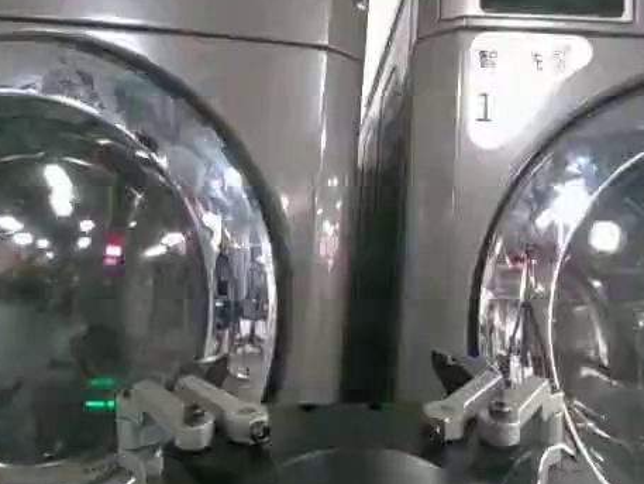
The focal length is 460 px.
What's the camera's distance to the surface at (x=78, y=41)? 51.1 centimeters
The surface at (x=78, y=41) from the surface at (x=62, y=99), distance? 6.9 centimeters
Estimate the true distance between the surface at (x=338, y=150) and the surface at (x=203, y=230). 19.7 centimeters
Estimate the real-world distance between the surface at (x=298, y=213) and the surface at (x=320, y=81). 17.0 centimeters
the depth at the surface at (x=338, y=150)? 58.5 centimeters
What is the distance between the camera and the surface at (x=437, y=333)? 53.7 centimeters
